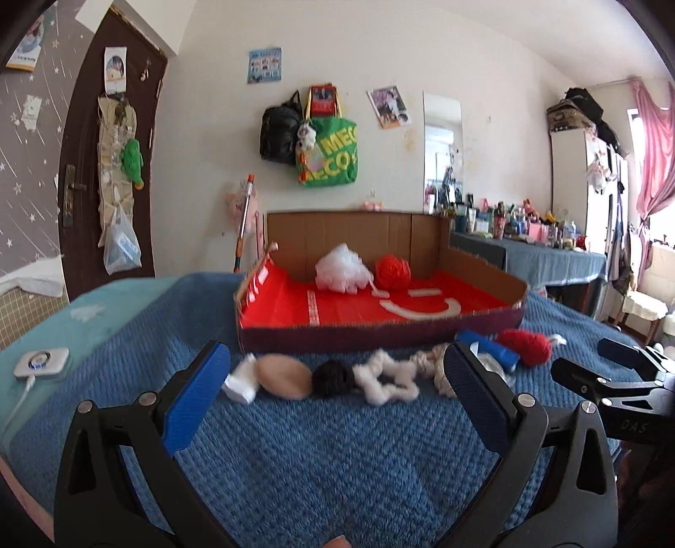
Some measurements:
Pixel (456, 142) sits 1.5 m from the camera.
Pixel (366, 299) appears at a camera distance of 0.4 m.
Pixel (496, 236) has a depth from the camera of 1.3 m.
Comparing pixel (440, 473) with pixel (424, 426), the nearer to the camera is pixel (440, 473).
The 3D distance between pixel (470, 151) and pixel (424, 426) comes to 1.8 m.
